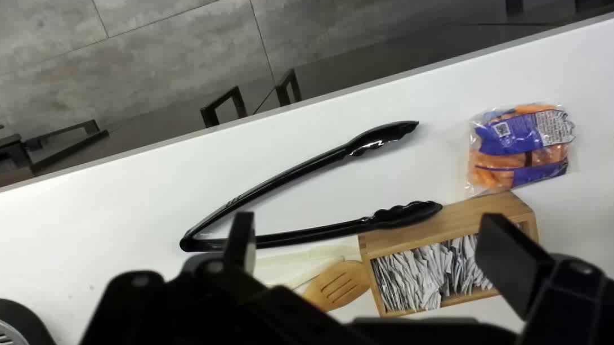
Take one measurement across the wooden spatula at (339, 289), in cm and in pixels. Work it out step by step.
Physical span ≈ 5.3 cm
Edge pixels: (325, 268), (349, 303)
Apparent span = √((349 - 325)² + (303 - 268)²) = 42 px
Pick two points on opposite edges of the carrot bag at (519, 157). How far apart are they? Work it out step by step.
Physical span ≈ 8.2 cm
Edge pixels: (515, 107), (522, 186)
Apparent span = √((522 - 515)² + (186 - 107)²) = 79 px
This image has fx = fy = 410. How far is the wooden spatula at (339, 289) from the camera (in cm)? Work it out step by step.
Depth = focal length · physical span / apparent span = 410 · 5.3 / 42 = 51.7 cm
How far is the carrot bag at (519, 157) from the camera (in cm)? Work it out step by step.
Depth = focal length · physical span / apparent span = 410 · 8.2 / 79 = 42.6 cm
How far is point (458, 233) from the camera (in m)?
0.416
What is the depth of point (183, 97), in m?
1.301
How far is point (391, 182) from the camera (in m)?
0.468
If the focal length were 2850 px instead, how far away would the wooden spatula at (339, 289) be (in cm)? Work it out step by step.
Depth = focal length · physical span / apparent span = 2850 · 5.3 / 42 = 359.6 cm
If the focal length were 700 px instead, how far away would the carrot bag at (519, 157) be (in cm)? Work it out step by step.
Depth = focal length · physical span / apparent span = 700 · 8.2 / 79 = 72.7 cm
